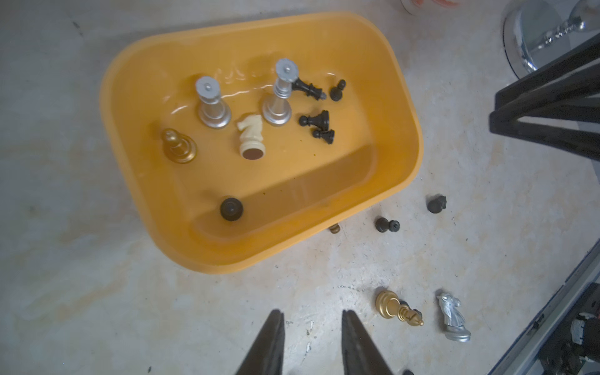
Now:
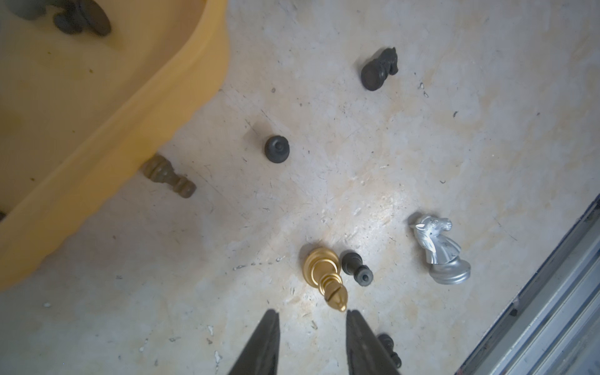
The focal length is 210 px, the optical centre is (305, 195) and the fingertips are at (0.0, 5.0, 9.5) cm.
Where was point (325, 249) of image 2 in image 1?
[392, 292]
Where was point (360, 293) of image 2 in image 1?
[401, 332]
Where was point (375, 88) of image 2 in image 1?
[435, 212]
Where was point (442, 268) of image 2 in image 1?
[454, 329]
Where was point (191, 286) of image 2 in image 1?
[312, 288]
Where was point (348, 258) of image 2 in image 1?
[402, 304]
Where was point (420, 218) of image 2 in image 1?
[443, 293]
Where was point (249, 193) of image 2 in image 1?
[360, 243]
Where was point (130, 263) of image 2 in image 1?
[286, 259]
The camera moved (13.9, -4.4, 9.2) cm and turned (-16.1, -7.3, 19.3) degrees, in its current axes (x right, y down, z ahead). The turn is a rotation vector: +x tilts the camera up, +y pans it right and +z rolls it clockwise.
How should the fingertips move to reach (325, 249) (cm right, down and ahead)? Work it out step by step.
Same point in image 1: (392, 292)
Lens distortion: small
With the camera's turn undone = (392, 292) rotated by (16.1, 7.3, -19.3) degrees = (436, 195)
Shift in x = 436 − 325 = 111 px
Pixels from centre = 436 − 305 = 131 px
Depth = (focal length × move right − pixels from centre × move ahead) / shift = (210 × 13.9 − 131 × 9.2) / 111 = (2919 − 1205.2) / 111 = 1713.8 / 111 = 15.4 cm
Right of the camera ≈ 1.5 cm
Down from the camera ≈ 3.7 cm
From the fingertips = (right, down, depth) − fingertips = (1.5, 3.7, 15.4) − (0.0, 5.0, 9.5) = (1.5, -1.3, 5.9) cm
Is that point where the fingertips would close? no
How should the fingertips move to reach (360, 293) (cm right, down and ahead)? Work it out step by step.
Same point in image 1: (401, 332)
Lens distortion: small
With the camera's turn undone = (401, 332) rotated by (16.1, 7.3, -19.3) degrees = (452, 227)
Shift in x = 452 − 360 = 92 px
Pixels from centre = 452 − 305 = 147 px
Depth = (focal length × move right − pixels from centre × move ahead) / shift = (210 × 13.9 − 147 × 9.2) / 92 = (2919 − 1352.4) / 92 = 1566.6 / 92 = 17.0 cm
Right of the camera ≈ 4.5 cm
Down from the camera ≈ 7.4 cm
From the fingertips = (right, down, depth) − fingertips = (4.5, 7.4, 17.0) − (0.0, 5.0, 9.5) = (4.5, 2.4, 7.5) cm
Is that point where the fingertips would close? no
